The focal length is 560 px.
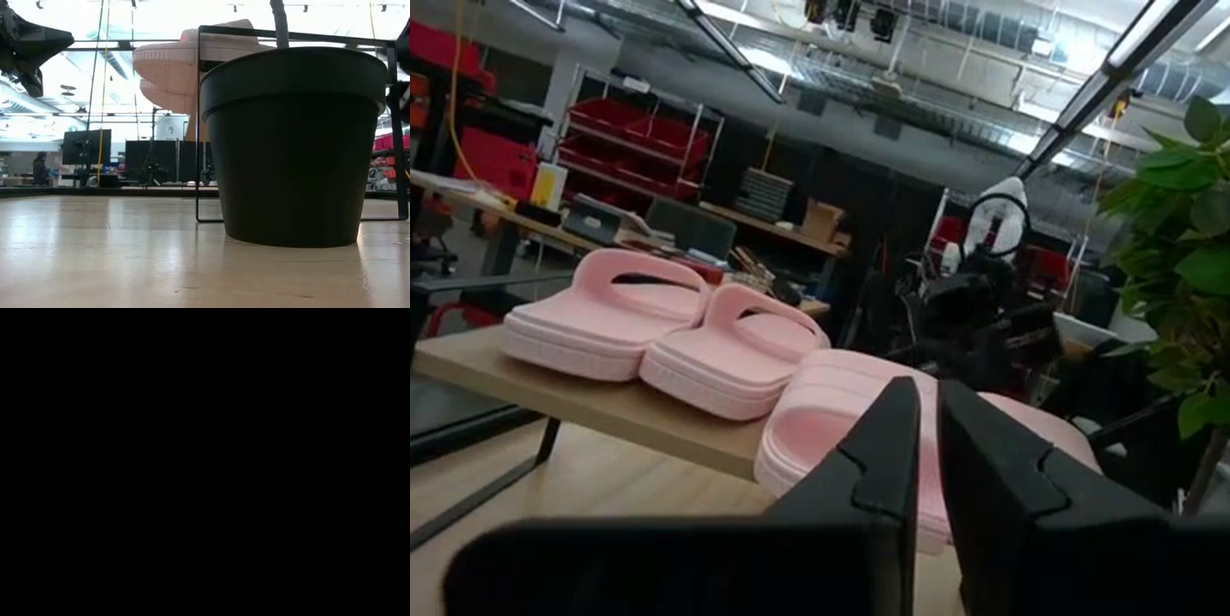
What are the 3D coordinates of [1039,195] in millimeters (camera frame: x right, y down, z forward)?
(1899, -969, 4623)

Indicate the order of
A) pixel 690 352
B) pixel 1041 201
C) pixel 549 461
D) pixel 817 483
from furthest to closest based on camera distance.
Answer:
pixel 1041 201 → pixel 549 461 → pixel 690 352 → pixel 817 483

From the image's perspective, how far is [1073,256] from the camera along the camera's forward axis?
4.379 meters

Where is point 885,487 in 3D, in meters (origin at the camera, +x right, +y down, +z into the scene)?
(0.008, 0.021, 0.064)

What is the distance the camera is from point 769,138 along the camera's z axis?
4932mm

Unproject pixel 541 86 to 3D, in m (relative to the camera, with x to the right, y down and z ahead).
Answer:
(-2.364, -1.886, 4.979)

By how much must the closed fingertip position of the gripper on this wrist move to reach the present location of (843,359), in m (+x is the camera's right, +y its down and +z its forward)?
(-0.007, 0.012, 0.230)

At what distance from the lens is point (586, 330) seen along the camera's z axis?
336 millimetres

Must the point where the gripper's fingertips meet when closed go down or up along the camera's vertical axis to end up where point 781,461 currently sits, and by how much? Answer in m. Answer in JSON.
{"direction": "down", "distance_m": 0.054}

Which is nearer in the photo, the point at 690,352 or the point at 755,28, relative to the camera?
the point at 690,352

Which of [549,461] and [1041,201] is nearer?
[549,461]

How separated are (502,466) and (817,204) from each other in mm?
4524

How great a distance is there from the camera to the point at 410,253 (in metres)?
3.013

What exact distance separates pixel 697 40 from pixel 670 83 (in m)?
0.436

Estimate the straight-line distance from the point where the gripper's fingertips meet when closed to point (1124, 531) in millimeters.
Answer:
67

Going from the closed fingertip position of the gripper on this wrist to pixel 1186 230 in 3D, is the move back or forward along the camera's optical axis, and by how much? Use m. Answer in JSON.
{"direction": "forward", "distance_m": 0.175}

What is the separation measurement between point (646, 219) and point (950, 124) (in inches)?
107.83

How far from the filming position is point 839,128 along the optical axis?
4.873 m

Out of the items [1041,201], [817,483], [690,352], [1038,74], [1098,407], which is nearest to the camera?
[817,483]

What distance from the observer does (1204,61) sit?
3.156 meters

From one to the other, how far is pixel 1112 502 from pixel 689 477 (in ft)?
1.843

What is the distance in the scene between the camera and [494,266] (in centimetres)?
294.6

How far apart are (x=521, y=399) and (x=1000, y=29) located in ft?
12.832

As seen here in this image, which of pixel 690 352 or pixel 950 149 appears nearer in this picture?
pixel 690 352

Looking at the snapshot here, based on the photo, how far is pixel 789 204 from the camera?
16.135 ft

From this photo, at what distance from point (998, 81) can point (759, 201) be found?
2.207 m

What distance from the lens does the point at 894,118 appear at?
4.765 meters
